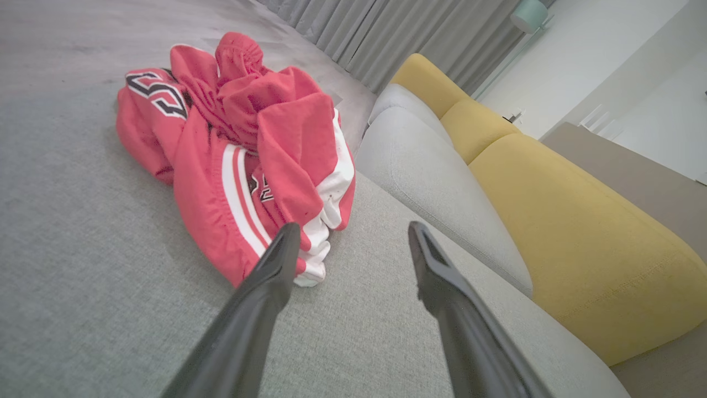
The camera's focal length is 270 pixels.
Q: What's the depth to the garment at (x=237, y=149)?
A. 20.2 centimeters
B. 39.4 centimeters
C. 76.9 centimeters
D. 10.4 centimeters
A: A
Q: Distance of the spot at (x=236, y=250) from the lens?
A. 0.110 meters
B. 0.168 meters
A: B
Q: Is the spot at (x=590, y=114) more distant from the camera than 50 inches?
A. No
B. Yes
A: B
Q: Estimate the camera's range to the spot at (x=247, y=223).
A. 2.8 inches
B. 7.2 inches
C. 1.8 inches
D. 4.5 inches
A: B
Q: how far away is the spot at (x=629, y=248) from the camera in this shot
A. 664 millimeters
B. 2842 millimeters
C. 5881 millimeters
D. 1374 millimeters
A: A
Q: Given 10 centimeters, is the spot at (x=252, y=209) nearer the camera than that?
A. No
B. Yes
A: A
